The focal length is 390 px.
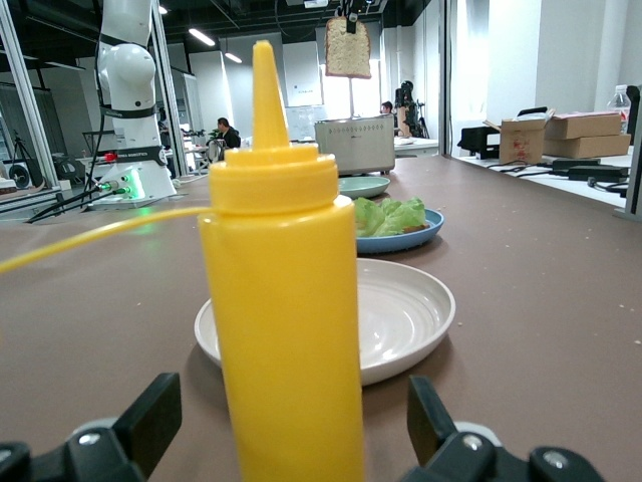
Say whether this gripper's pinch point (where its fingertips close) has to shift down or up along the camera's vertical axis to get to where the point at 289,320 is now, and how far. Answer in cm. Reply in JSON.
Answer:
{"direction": "up", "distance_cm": 3.9}

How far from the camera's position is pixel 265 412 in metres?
0.115

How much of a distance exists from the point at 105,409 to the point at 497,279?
34.4 centimetres

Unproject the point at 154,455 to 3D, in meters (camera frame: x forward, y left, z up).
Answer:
(0.126, 0.055, -0.070)

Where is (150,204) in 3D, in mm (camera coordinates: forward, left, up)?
(1032, 460, 102)

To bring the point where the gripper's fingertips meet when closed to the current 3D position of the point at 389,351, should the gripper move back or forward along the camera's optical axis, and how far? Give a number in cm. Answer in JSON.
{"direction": "forward", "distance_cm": 9.7}

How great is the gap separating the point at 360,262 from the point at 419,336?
0.413 ft

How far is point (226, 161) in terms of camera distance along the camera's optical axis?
0.104m

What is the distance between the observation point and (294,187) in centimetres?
9.7

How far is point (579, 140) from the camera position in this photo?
1.273 m

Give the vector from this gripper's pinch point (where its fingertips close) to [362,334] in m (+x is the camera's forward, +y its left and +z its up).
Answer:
(0.123, -0.040, -0.008)

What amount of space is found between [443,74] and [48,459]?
5.545 feet

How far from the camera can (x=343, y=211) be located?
0.103 metres

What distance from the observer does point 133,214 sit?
2.954ft

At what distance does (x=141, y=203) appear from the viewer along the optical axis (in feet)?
3.319

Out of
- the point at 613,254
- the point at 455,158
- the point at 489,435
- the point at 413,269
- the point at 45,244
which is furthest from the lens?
the point at 455,158

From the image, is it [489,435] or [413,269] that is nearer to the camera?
[489,435]

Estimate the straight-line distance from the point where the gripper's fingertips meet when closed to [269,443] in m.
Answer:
0.046

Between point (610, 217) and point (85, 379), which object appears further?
point (610, 217)

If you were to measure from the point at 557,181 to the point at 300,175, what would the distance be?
995mm

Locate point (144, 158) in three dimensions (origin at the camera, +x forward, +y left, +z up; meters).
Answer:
(1.029, 0.476, 0.225)

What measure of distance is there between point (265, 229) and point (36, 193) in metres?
2.050

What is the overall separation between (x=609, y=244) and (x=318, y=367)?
0.482 m

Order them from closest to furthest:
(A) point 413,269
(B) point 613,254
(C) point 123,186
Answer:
(A) point 413,269
(B) point 613,254
(C) point 123,186

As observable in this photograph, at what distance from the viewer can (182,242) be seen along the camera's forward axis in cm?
61.8

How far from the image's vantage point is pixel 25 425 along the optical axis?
0.231 metres

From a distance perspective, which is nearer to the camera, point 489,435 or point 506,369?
point 489,435
